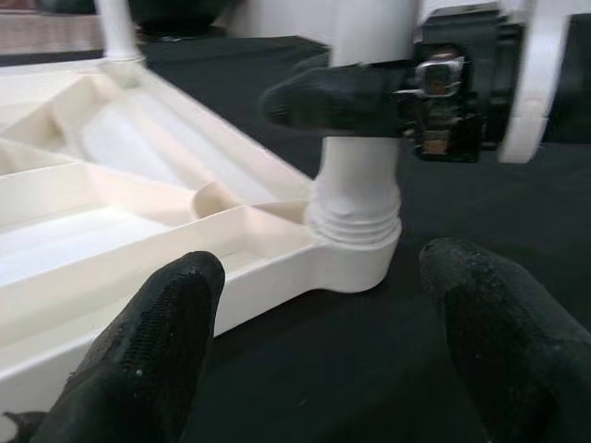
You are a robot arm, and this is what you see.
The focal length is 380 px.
The camera's distance to the surface at (204, 260) is greater than its distance to the surface at (524, 391) by 0.032 meters.
The camera's distance to the surface at (306, 239) is greater than its distance to the surface at (548, 104) by 0.096 meters.
The camera is separated from the surface at (506, 409) by 0.066 meters.
The direct distance between the surface at (524, 391) and the surface at (548, 104) works out to 0.106 meters.
Looking through the camera, the surface at (528, 280) is about 0.072 meters away.
The surface at (478, 297) has a depth from the camera of 0.074 meters.
The 3D distance between the surface at (506, 409) and the surface at (306, 239) comes to 0.164 meters.
